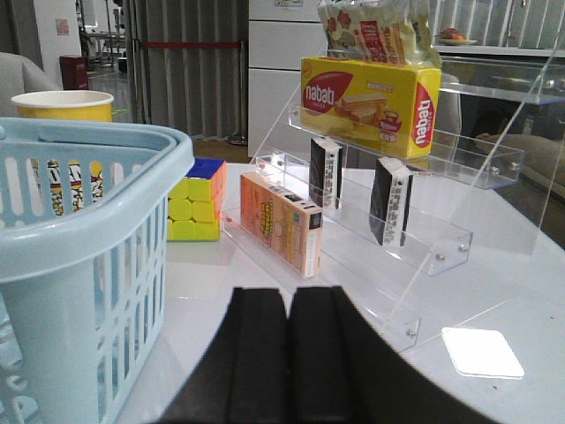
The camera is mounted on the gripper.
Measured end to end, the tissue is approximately 0.083 m.
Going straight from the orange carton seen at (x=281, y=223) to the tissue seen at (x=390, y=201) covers 0.149 m.
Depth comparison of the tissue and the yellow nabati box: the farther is the yellow nabati box.
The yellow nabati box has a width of 0.091 m.
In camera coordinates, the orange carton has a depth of 0.514 m.
